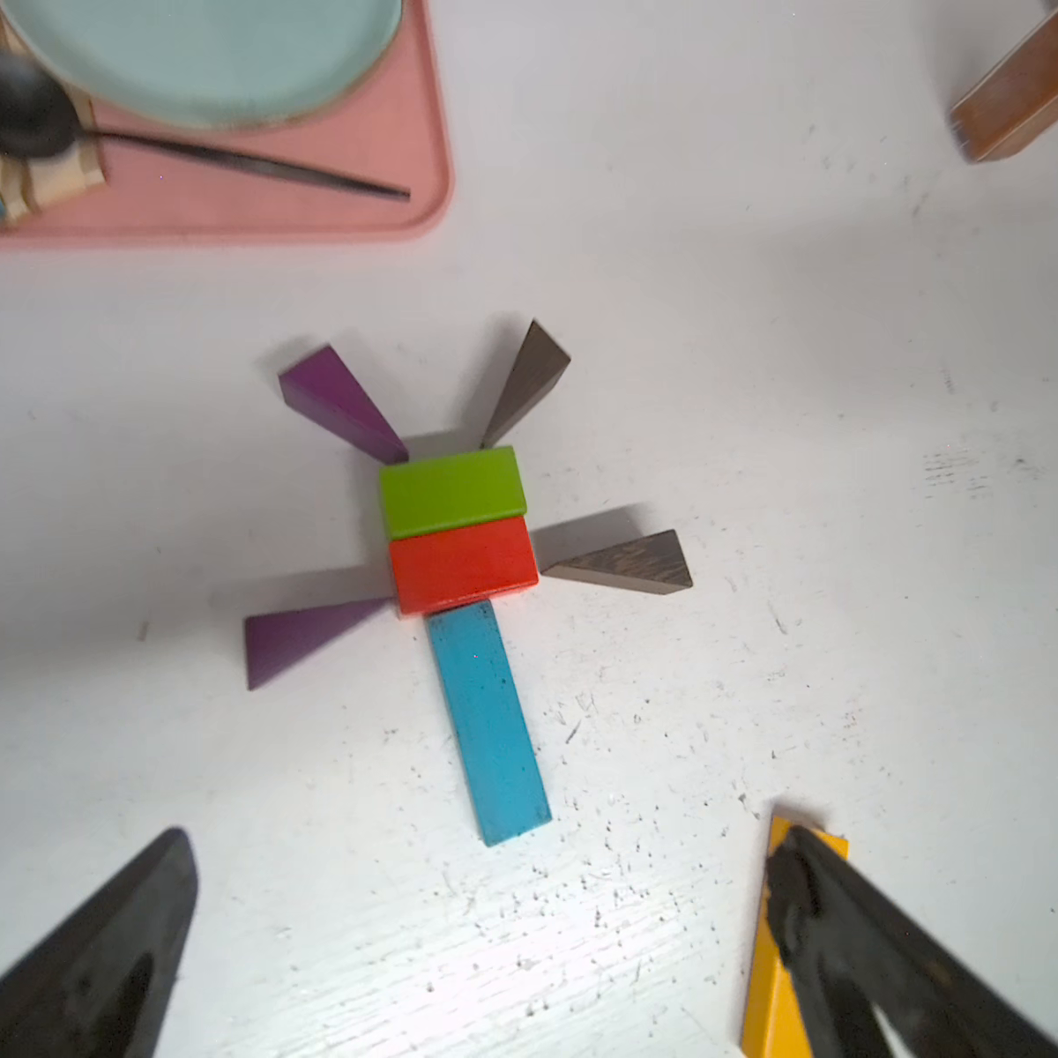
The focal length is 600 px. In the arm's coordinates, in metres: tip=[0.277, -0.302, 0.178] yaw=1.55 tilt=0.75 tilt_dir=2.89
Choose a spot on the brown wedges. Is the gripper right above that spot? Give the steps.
Brown wedges: pixel (623, 562)
Where the gripper would land: (398, 748)
Gap right in the picture: about 0.094 m
Gap up in the picture: about 0.073 m
Picture right, in the arm's axes = (cos(yaw), sin(yaw)) = (cos(1.55), sin(1.55)) = (0.021, 1.000)
Picture up, in the arm's axes = (-sin(yaw), cos(yaw)) = (-1.000, 0.021)
Move = gap right * picture right + gap up * picture up = 0.094 * (0.021, 1.000) + 0.073 * (-1.000, 0.021) = (-0.071, 0.096) m
Target = tip + move = (0.277, -0.302) + (-0.071, 0.096) = (0.206, -0.206) m
Length of the move = sqrt((-0.071)^2 + 0.096^2) = 0.119 m
Lined up (within 0.02 m)? 0.119 >= 0.02, so no
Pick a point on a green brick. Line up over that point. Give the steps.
Green brick: pixel (451, 489)
Where the gripper would land: (398, 748)
Gap right in the picture: about 0.017 m
Gap up in the picture: about 0.100 m
Picture right, in the arm's axes = (cos(yaw), sin(yaw)) = (cos(1.55), sin(1.55)) = (0.021, 1.000)
Picture up, in the arm's axes = (-sin(yaw), cos(yaw)) = (-1.000, 0.021)
Move = gap right * picture right + gap up * picture up = 0.017 * (0.021, 1.000) + 0.100 * (-1.000, 0.021) = (-0.100, 0.019) m
Target = tip + move = (0.277, -0.302) + (-0.100, 0.019) = (0.177, -0.283) m
Length of the move = sqrt((-0.100)^2 + 0.019^2) = 0.102 m
Lined up before the move (within 0.02 m)? 0.102 >= 0.02, so no
